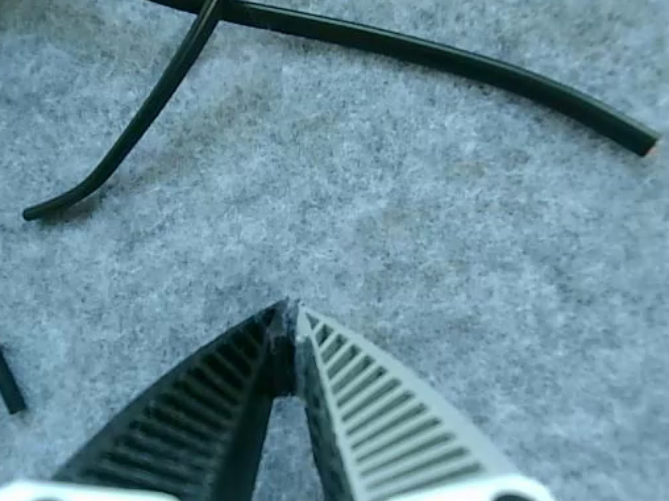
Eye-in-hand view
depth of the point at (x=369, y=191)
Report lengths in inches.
4.8 inches.

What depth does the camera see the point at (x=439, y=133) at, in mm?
121 millimeters.

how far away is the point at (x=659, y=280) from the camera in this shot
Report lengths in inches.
4.5 inches.

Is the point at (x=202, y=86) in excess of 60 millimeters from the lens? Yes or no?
Yes.

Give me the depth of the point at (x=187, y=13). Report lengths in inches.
5.1 inches.

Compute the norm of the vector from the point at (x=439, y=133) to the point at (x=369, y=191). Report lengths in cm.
1.8 centimeters.

